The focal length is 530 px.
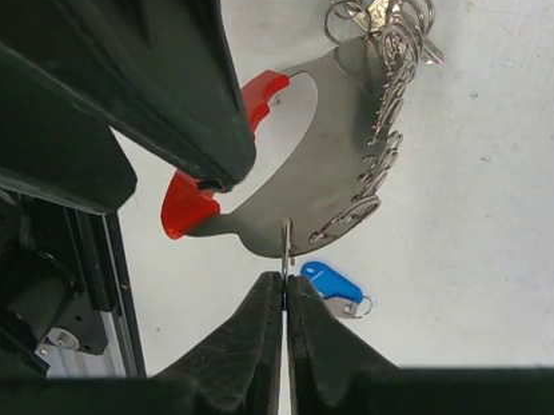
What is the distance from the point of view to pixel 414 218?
313 mm

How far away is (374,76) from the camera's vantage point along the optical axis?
0.253 metres

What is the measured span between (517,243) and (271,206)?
0.663 ft

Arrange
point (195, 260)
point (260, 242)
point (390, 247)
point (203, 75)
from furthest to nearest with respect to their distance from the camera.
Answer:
point (195, 260)
point (390, 247)
point (260, 242)
point (203, 75)

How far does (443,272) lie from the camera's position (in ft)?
1.093

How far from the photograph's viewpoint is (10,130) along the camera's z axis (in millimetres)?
92

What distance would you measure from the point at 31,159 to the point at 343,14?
19.1 centimetres

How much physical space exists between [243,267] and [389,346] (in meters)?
0.124

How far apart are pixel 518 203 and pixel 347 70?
0.124 metres

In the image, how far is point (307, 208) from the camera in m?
0.159

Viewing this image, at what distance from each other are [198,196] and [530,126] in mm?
179

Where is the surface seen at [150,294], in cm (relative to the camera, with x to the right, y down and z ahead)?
(-9.8, 6.8, 41.1)

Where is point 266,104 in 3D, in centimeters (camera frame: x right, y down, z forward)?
(-0.5, -4.8, 24.6)

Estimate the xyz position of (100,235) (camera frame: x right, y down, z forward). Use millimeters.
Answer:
(-129, 21, 388)

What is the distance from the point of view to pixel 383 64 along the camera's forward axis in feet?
0.831

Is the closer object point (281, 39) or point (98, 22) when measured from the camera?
point (98, 22)

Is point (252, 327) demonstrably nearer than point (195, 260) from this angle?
Yes

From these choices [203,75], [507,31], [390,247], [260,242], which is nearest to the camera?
[203,75]

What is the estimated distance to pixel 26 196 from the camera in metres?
0.369

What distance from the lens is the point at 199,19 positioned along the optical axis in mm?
90

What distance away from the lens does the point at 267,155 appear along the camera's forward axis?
309mm

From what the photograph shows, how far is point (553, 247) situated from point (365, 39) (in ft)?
0.548

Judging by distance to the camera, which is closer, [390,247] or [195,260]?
[390,247]
